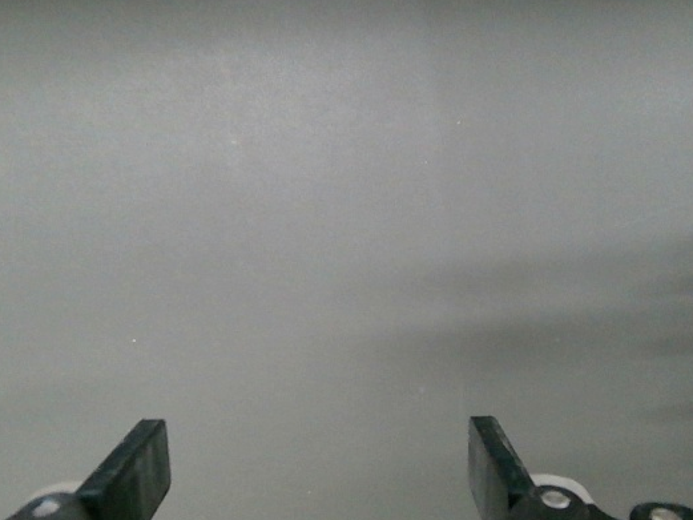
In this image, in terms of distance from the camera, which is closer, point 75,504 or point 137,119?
point 75,504

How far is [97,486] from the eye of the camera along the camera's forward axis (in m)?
0.12

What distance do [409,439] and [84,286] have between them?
0.40 metres

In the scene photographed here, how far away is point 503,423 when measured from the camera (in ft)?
1.89

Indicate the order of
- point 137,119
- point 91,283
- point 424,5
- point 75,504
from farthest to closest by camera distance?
point 91,283
point 137,119
point 424,5
point 75,504

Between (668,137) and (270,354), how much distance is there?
47.5 centimetres

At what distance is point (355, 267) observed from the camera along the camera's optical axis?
555 millimetres

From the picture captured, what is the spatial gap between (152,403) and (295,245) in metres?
0.25

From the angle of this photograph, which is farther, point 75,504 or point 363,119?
point 363,119

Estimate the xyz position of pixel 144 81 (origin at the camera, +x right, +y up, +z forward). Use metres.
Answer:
(-0.210, 0.185, 0.534)

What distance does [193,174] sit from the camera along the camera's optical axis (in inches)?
21.57

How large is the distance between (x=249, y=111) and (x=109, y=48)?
15.8cm

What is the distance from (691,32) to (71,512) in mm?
618

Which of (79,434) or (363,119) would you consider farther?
(79,434)

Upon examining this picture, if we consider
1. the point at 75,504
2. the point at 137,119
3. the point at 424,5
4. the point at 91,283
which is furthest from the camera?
the point at 91,283

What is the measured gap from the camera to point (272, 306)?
56.9 centimetres

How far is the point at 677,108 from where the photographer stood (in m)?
0.51

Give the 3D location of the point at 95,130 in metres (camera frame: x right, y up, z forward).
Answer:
(-0.266, 0.137, 0.546)

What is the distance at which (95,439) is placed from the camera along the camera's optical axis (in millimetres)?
610

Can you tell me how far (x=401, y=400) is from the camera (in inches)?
22.81

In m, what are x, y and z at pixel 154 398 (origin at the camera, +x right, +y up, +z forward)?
(-0.221, -0.160, 0.597)

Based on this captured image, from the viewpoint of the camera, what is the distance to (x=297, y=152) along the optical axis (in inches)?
21.17

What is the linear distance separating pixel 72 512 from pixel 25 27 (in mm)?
584
